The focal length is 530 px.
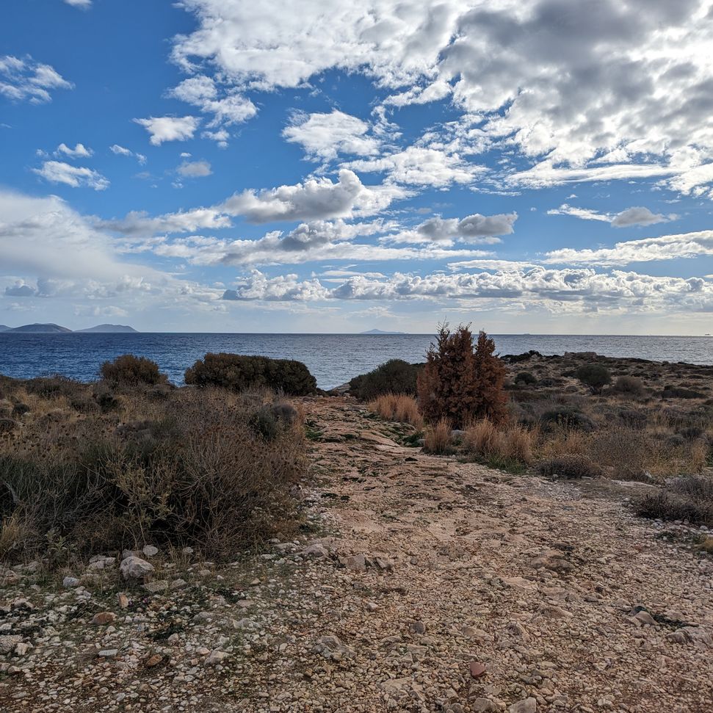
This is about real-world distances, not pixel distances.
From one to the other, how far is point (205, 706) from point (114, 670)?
653 mm

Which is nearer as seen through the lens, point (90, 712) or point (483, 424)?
point (90, 712)

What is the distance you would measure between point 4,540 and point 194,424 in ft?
8.42

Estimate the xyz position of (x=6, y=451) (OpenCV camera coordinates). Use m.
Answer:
(-3.88, 1.06, 5.82)

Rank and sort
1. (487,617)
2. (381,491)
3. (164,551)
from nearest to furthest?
1. (487,617)
2. (164,551)
3. (381,491)

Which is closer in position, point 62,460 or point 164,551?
point 164,551

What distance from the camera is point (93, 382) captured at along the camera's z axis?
66.5 ft

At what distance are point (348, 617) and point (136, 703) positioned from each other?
1.47 metres

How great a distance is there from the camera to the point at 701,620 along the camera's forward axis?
3.83 metres

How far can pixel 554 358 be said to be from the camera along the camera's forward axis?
1962 inches

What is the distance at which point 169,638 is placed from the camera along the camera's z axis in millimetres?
3326

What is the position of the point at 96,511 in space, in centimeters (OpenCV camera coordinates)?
(-249, 149, 504)

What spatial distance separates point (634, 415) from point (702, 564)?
1289cm

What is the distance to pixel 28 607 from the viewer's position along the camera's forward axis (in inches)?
144

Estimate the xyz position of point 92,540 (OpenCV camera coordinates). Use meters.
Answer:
(-2.30, 1.61, 4.59)

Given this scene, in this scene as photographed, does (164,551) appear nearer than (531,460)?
Yes

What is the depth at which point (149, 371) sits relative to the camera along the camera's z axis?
1969 centimetres

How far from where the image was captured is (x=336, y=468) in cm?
841

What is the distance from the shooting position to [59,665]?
304cm

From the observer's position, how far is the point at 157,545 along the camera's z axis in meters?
4.75

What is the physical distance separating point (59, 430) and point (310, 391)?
44.1 feet

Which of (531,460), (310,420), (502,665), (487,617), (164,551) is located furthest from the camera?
(310,420)

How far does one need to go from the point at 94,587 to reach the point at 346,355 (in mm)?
69121
